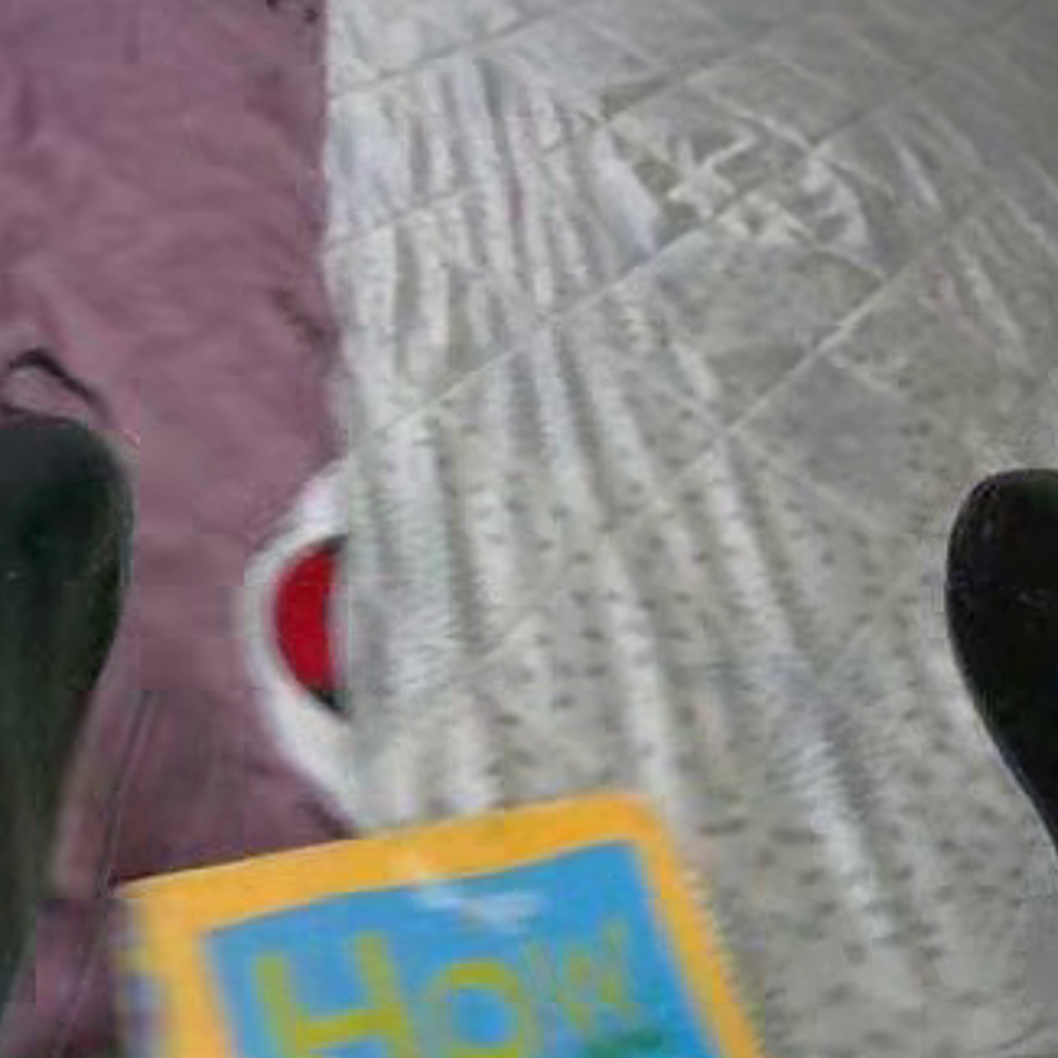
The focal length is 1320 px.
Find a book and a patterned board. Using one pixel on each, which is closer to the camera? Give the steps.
Book: pixel (476, 1014), depth ~ 34.8 cm
Patterned board: pixel (802, 167), depth ~ 77.7 cm
Depths: 34.8 < 77.7
Answer: book
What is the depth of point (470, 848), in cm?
37.8
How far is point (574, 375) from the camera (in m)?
0.58
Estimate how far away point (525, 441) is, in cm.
54.1
